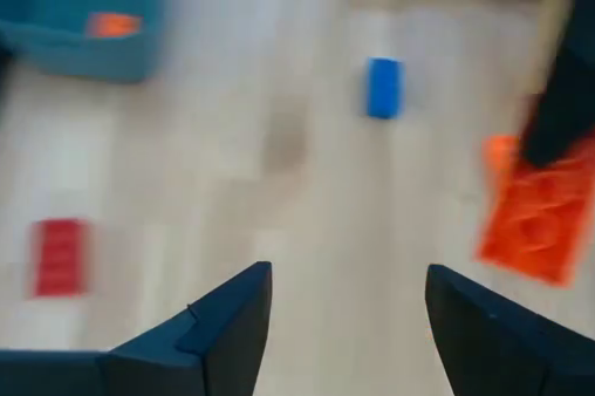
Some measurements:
Relative to my fingers, the orange oblong brick @ (x=548, y=198) is on my right.
In the wrist camera image, the vertical offset of the orange oblong brick @ (x=548, y=198) from the gripper's pointing line is 1.5 centimeters up.
Relative to the gripper, the red block @ (x=61, y=233) is on the left.
